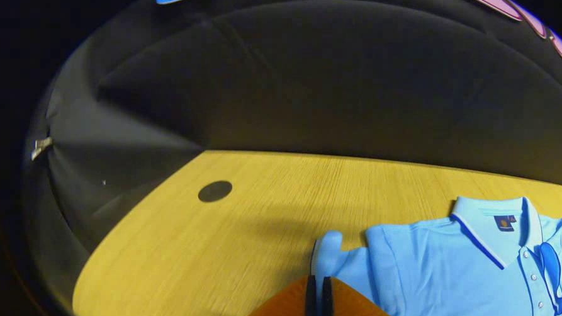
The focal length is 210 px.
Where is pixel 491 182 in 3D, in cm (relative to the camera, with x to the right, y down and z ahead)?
(34.5, 2.7, 19.4)

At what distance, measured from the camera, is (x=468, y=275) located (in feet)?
0.30

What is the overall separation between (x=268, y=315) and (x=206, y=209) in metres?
0.18

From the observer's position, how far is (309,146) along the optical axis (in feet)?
1.05

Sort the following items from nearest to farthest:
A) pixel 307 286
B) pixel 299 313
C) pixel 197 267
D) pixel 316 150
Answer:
pixel 299 313 < pixel 307 286 < pixel 197 267 < pixel 316 150

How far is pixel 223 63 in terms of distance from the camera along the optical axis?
9.69 inches

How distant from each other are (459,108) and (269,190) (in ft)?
0.93

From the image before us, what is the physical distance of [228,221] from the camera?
0.21 meters

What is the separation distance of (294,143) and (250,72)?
0.479 ft

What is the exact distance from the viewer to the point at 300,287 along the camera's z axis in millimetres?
106

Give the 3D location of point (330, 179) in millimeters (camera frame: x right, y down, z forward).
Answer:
(66, 32, 262)

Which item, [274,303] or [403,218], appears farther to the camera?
[403,218]

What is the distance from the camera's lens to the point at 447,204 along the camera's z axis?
18.1 centimetres

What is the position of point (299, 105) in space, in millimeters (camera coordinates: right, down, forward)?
(23, -82, 268)

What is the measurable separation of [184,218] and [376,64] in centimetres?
30.8

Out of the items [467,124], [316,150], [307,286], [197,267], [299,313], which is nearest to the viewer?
[299,313]

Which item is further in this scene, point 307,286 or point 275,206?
point 275,206

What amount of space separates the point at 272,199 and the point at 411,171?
0.21m

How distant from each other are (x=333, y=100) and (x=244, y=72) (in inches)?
4.98

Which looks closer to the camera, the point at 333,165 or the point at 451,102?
the point at 451,102

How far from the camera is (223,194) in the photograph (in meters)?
0.26

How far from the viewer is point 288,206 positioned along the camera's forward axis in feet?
0.73

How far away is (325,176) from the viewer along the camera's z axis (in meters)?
0.27
